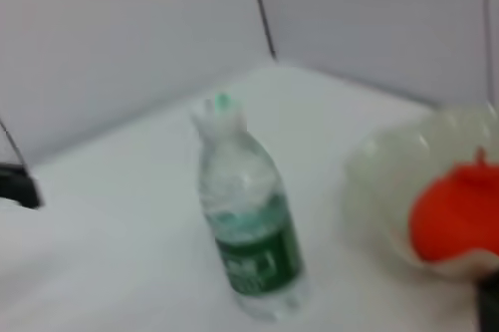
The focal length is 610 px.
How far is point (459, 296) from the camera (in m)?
0.425
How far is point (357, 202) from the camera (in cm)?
49.5
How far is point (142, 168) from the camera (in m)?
0.738
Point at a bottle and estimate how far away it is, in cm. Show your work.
Pixel: (245, 205)
Opposite edges: (207, 220), (284, 195)
Size in the image = sqrt((284 - 207)^2 + (220 - 195)^2) = 81 px
Physical size: about 5.6 cm
Distance = focal length * physical size / size in the image = 610 * 5.6 / 81 = 42.2 cm
